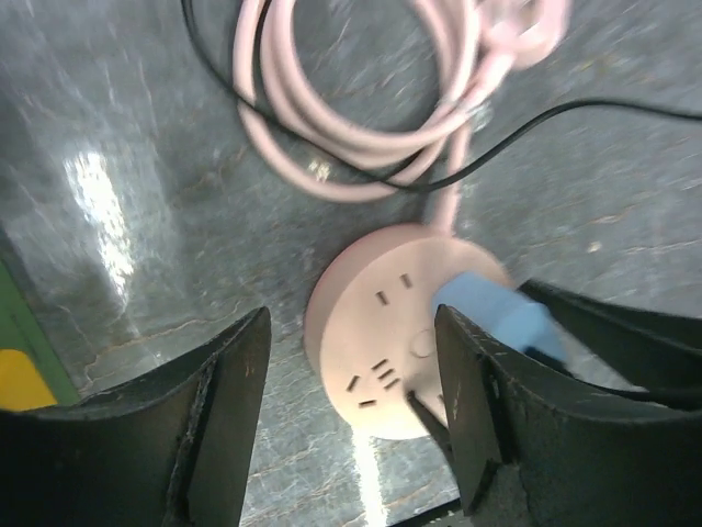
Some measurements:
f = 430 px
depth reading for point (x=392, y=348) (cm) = 19.1
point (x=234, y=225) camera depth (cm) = 18.2
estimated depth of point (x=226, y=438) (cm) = 10.4
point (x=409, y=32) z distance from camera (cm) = 18.4
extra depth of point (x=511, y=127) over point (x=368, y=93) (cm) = 2.9
